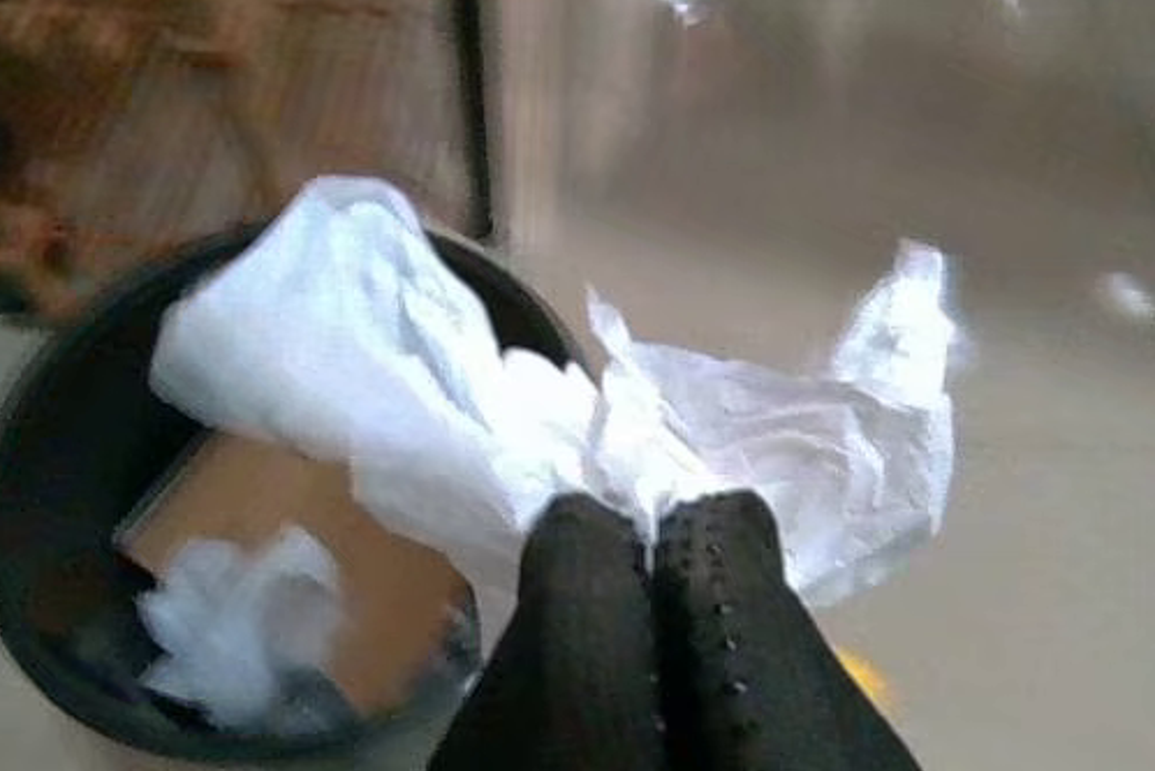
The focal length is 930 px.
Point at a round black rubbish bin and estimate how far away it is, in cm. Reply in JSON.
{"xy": [79, 445], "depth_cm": 40.9}
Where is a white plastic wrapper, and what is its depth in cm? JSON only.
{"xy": [336, 346], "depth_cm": 10.3}
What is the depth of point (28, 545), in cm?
37.4
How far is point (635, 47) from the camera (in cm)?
80.9
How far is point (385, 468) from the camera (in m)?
0.10
